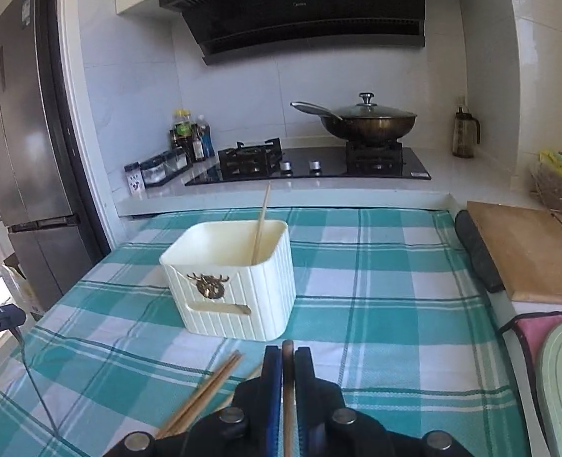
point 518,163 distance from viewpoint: 642 mm
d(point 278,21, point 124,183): 810 mm
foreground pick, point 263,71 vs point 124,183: Point 124,183
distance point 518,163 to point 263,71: 1016 mm
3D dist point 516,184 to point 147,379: 953 mm
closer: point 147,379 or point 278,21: Point 147,379
